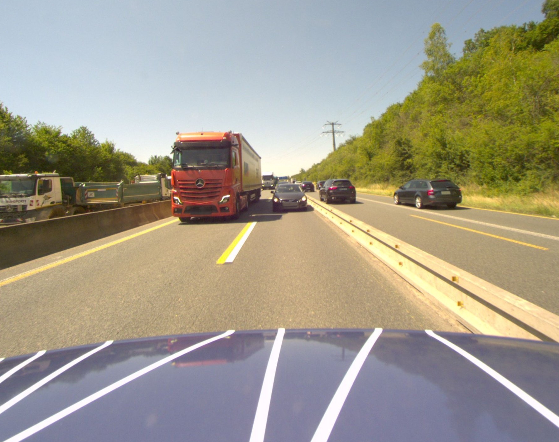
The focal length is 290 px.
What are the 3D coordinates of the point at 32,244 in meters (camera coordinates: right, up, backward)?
(-5.88, -0.51, -6.99)

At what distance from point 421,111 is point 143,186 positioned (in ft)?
121

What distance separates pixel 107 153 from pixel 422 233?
58.4 m

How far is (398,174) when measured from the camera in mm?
29137

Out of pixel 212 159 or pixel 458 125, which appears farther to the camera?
pixel 458 125

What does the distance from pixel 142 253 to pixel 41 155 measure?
52415mm

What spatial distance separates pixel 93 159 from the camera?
47061mm

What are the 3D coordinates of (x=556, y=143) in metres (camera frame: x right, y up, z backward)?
(13.11, 3.70, -13.14)

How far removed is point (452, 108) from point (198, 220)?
25904 millimetres

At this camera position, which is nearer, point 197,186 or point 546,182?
point 197,186

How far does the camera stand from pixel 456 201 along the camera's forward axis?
11.0m

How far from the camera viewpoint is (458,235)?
811cm

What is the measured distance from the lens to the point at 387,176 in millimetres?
34406

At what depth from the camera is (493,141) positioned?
18.0 metres

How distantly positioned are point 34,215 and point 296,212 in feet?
43.7

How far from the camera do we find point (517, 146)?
48.1 ft

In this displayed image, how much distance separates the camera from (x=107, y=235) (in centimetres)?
971

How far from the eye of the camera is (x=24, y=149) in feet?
125

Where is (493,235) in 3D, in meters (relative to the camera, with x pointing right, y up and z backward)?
(5.95, -0.35, -8.05)

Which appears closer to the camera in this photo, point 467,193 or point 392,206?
point 467,193

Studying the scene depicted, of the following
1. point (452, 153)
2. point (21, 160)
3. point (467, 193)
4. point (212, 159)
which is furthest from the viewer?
point (21, 160)

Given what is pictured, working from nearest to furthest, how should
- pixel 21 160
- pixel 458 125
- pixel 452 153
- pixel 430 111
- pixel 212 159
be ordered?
pixel 212 159
pixel 452 153
pixel 458 125
pixel 430 111
pixel 21 160

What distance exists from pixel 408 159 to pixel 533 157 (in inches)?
561
